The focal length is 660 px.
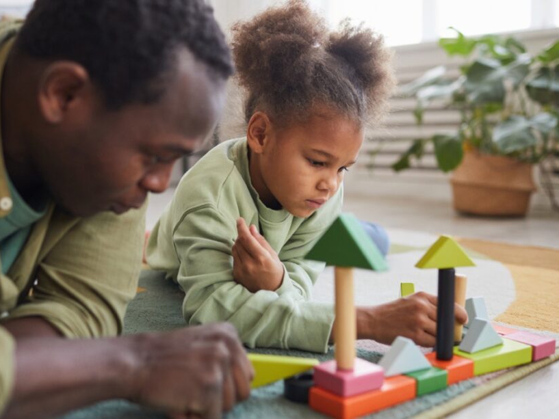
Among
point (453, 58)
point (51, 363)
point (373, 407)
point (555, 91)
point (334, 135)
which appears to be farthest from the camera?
point (453, 58)

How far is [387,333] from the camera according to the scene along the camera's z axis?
95 cm

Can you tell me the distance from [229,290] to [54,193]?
33 cm

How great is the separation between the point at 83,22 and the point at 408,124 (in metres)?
3.15

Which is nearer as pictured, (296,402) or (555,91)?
(296,402)

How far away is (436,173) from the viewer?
3505 millimetres

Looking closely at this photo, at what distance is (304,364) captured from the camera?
32.0 inches

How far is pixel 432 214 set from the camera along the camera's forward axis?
2886 mm

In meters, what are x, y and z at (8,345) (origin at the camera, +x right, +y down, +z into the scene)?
(-0.22, 0.11, 0.53)

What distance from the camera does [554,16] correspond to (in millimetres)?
3058

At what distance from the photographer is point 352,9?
12.2 feet

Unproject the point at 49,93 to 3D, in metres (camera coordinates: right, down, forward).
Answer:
(-0.23, -0.12, 0.66)

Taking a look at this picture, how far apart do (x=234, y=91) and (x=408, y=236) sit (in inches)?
42.6

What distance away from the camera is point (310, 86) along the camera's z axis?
1.12 metres

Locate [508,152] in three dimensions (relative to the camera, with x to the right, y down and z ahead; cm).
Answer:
(91, -23, 264)

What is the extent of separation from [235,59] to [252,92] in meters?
0.07

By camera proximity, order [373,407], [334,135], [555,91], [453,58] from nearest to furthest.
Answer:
[373,407]
[334,135]
[555,91]
[453,58]

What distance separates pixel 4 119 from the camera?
70cm

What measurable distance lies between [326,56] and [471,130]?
1.85 metres

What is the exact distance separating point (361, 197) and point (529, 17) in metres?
1.23

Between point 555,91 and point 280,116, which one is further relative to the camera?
point 555,91

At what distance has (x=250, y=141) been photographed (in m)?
1.18

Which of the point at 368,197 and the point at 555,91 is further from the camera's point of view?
the point at 368,197
